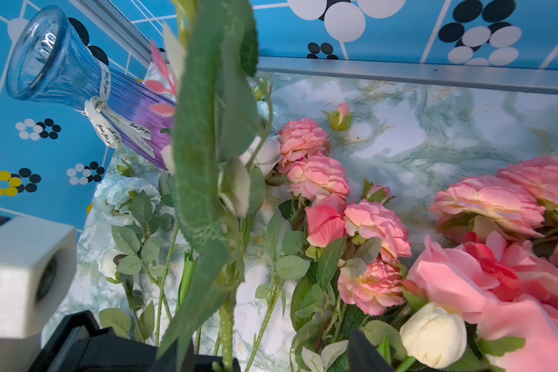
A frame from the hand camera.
Suppose the picture is shown in a mirror. Does the vase then appear on the right?
Answer: Yes
Between the vase and the image centre, which has the larger pixel x-coordinate, the object or the centre?
Answer: The centre
